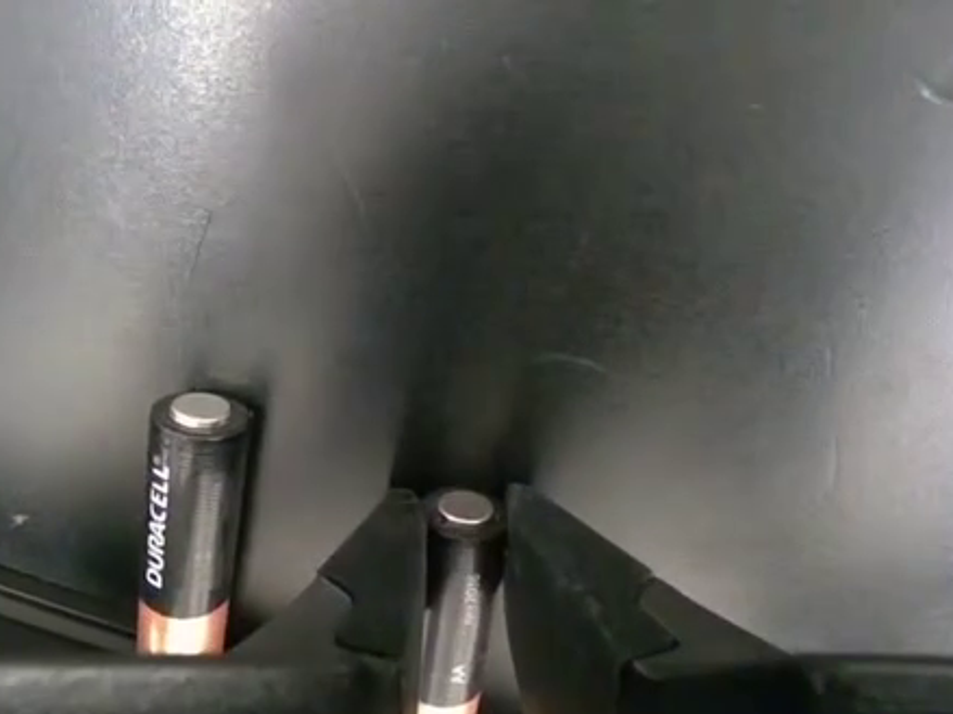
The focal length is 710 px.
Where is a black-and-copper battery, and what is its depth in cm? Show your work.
Pixel: (200, 422)
Edges: (145, 520), (240, 527)
Size in the image = √((240 − 145)² + (527 − 520)²) = 95 px
Physical size ≈ 1.3 cm
Distance = focal length × physical size ÷ size in the image = 710 × 1.3 ÷ 95 = 9.7 cm
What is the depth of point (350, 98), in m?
0.09
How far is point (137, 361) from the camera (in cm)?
10.3
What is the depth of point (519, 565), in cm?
8.5
